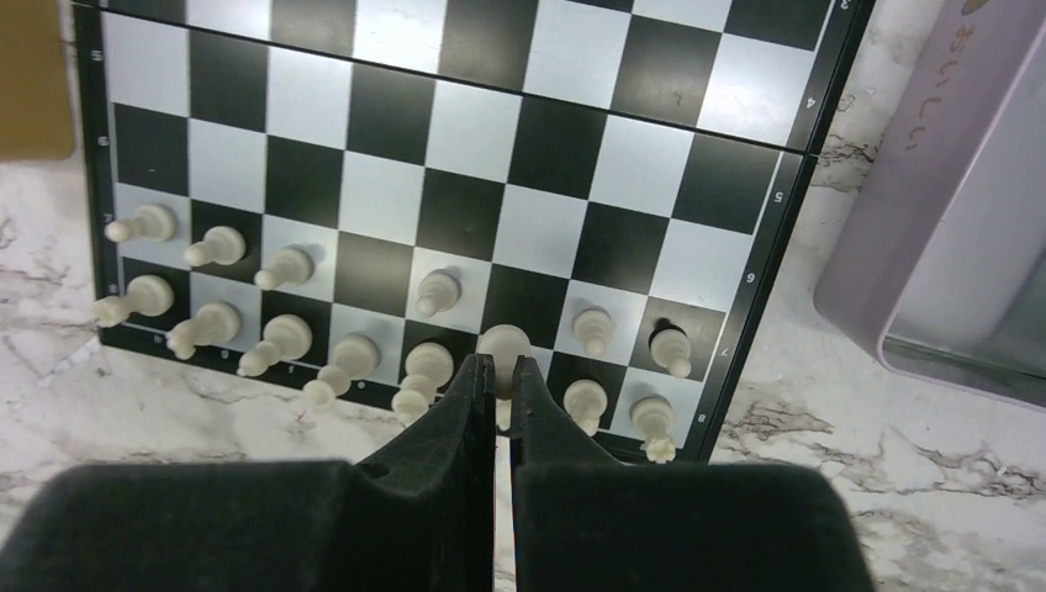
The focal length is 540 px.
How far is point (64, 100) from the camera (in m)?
0.221
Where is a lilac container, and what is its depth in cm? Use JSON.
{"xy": [931, 289], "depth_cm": 21.5}
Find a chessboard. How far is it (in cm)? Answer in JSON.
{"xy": [547, 148], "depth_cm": 19.7}
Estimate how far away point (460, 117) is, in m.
0.196
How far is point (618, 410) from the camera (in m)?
0.229
